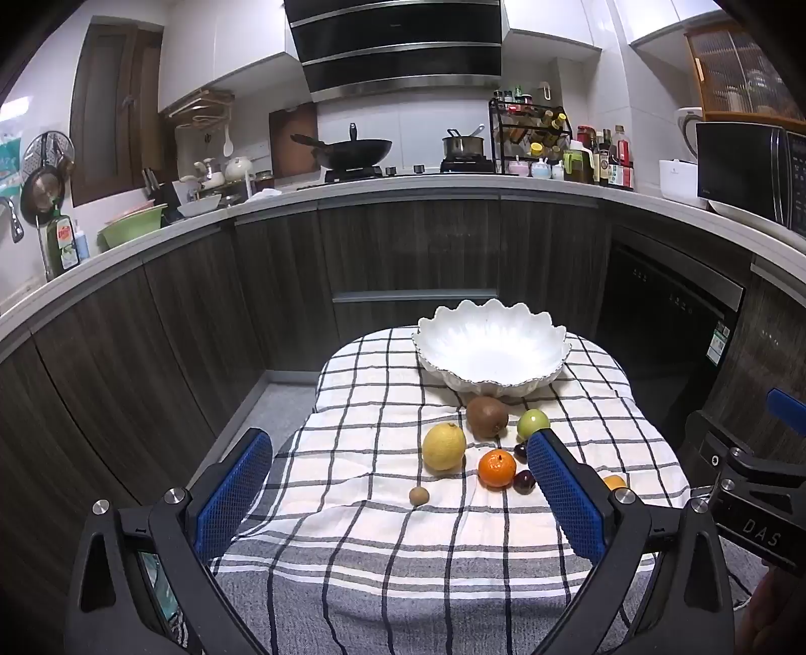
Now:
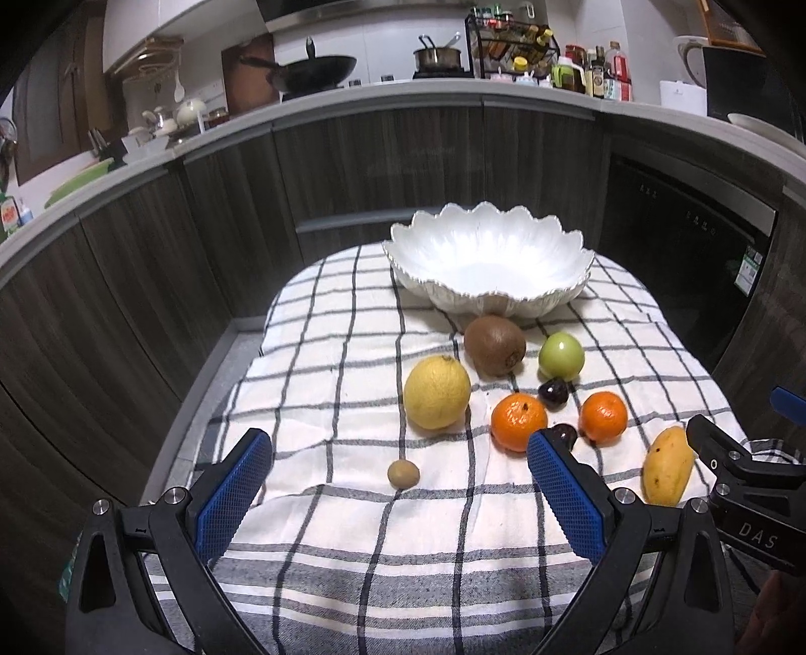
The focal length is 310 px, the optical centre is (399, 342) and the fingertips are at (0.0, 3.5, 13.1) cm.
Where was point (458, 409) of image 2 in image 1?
[457, 457]
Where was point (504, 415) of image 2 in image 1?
[486, 462]
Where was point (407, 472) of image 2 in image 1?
[421, 494]
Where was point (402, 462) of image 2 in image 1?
[419, 488]
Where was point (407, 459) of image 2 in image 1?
[422, 487]
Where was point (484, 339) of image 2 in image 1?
[478, 413]
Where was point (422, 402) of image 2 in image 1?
[434, 451]
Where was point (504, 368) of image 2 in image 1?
[492, 433]
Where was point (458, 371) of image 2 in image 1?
[459, 433]
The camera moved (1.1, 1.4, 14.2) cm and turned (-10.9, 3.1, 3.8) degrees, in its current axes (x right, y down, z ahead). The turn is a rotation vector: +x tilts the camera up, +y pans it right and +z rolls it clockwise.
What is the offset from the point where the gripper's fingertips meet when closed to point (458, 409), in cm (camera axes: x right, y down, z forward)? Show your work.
Same point in image 1: (457, 457)
Lens distortion: too large to triangulate
Estimated depth ≈ 23.2 cm
Right of the camera ≈ 4.5 cm
Down from the camera ≈ 5.2 cm
Offset = (right, down, depth) − fingertips = (4.5, 5.2, 23.2) − (0.0, 3.5, 13.1) = (4.5, 1.7, 10.1) cm
Between the fingers? no
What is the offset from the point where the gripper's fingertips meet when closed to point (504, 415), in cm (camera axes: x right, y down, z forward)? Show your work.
Same point in image 1: (486, 462)
Lens distortion: too large to triangulate
Estimated depth ≈ 22.5 cm
Right of the camera ≈ 8.1 cm
Down from the camera ≈ 5.6 cm
Offset = (right, down, depth) − fingertips = (8.1, 5.6, 22.5) − (0.0, 3.5, 13.1) = (8.1, 2.1, 9.4) cm
Between the fingers? no
